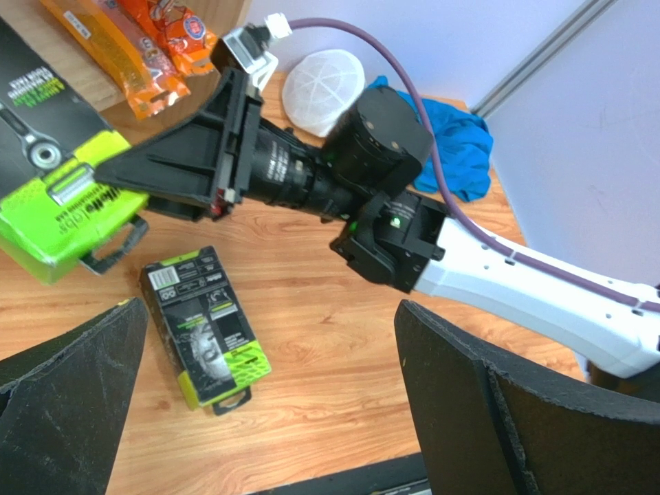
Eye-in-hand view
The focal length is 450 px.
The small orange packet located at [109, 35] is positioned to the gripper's left.
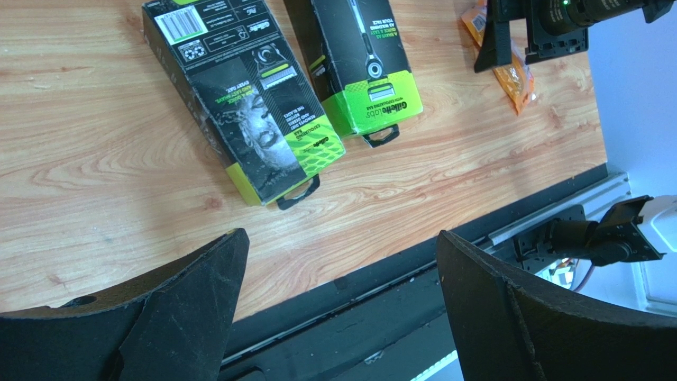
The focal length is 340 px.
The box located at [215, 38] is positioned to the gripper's left.
